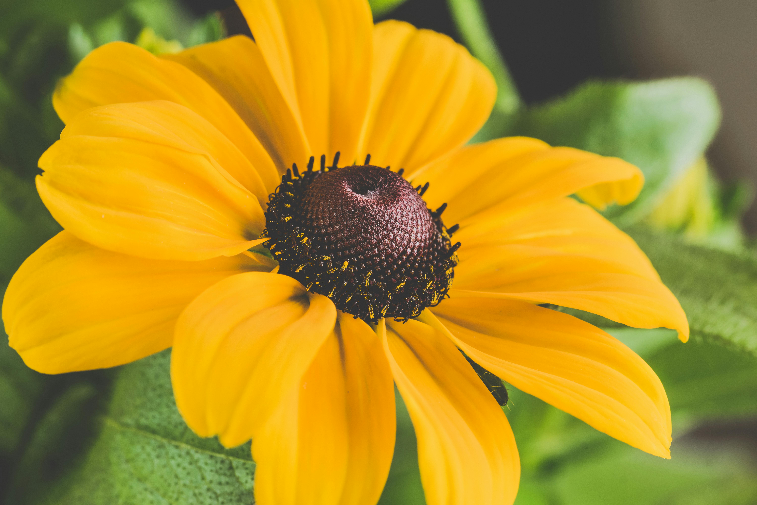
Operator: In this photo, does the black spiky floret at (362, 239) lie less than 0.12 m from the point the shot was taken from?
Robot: yep
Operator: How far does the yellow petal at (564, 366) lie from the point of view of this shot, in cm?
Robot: 7.1
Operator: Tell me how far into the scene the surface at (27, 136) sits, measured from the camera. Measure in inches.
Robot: 3.8
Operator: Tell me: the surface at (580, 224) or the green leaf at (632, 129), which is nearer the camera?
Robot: surface at (580, 224)
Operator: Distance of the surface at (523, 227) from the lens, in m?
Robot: 0.088
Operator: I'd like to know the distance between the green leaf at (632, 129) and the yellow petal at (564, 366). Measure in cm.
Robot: 5.4
